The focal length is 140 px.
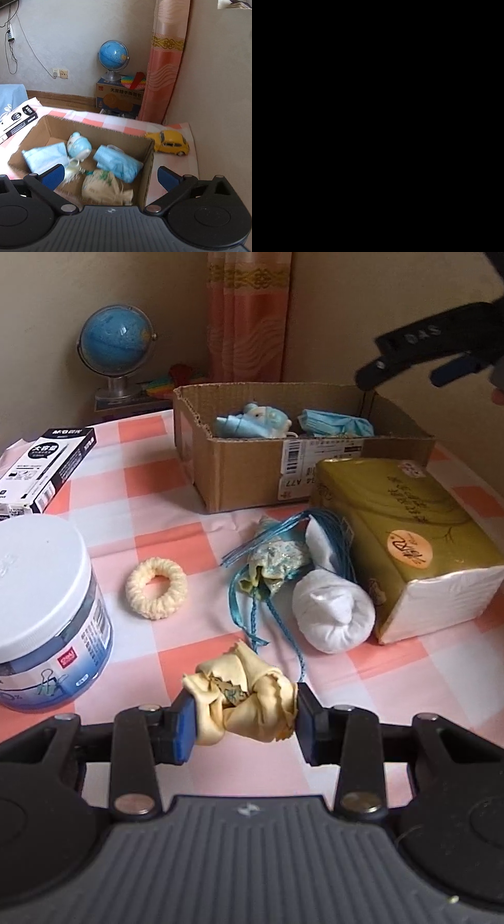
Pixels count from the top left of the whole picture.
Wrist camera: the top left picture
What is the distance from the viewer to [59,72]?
1174 mm

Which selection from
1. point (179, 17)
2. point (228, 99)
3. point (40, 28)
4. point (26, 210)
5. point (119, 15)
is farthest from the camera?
point (40, 28)

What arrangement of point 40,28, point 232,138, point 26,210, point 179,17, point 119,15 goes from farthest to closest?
point 40,28
point 119,15
point 179,17
point 232,138
point 26,210

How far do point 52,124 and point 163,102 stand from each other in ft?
2.029

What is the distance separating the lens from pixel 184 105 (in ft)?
1.705

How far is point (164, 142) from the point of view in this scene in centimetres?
30.6

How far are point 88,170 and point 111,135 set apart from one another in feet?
0.268

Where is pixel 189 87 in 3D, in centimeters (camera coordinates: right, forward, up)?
(23.7, 48.4, 14.4)

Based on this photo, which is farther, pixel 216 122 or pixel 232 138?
pixel 216 122

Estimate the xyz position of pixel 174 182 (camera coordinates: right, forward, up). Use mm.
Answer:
(36, 95, -40)

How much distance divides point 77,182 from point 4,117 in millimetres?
712

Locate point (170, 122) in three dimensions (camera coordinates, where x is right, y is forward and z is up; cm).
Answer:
(21.8, 68.1, 1.9)

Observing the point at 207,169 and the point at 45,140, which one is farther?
the point at 45,140

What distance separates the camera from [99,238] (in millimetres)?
38

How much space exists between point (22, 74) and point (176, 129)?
159.9 cm

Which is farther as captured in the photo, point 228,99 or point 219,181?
point 228,99

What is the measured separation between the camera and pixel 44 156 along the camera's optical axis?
20.8cm

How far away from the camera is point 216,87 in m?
0.288

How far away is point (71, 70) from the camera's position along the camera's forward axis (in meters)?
1.146

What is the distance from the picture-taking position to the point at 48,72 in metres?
1.185

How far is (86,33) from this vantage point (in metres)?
0.916

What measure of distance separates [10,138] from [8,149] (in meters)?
0.042

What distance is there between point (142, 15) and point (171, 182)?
106.9 cm
